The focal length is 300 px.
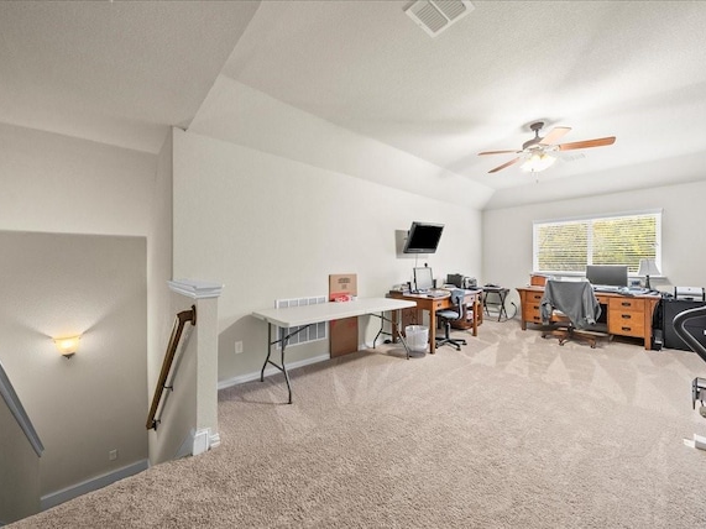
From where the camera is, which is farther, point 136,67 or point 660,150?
point 660,150

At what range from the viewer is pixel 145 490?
1.69 m

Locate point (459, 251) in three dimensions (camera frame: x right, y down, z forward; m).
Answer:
(2.15, -0.26, 5.97)

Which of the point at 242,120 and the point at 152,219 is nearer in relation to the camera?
the point at 242,120

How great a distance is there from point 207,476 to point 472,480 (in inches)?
60.2

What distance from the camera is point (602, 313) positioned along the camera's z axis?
15.3ft

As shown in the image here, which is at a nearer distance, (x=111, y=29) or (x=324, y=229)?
(x=111, y=29)

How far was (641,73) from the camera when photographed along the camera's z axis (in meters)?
2.33

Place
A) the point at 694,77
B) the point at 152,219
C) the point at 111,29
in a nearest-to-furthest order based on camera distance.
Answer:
1. the point at 111,29
2. the point at 694,77
3. the point at 152,219

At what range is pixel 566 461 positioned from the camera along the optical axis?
180 cm

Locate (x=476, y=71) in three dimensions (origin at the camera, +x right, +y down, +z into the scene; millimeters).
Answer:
(985, -1532, 2353)

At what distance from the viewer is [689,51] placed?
205cm

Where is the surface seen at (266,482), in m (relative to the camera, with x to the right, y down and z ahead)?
(-0.48, 1.23, 1.72)

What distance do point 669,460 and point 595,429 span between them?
0.39 m

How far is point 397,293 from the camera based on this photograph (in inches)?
175

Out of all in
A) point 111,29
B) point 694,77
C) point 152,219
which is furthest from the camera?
point 152,219

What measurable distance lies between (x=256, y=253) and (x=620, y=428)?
11.3 feet

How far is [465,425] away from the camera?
2219mm

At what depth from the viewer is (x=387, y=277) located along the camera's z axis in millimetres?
4578

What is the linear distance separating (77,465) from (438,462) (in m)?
4.81

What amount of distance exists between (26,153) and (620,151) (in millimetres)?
6788

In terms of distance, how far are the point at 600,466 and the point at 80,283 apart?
5.47 m

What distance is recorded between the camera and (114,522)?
1.48 meters
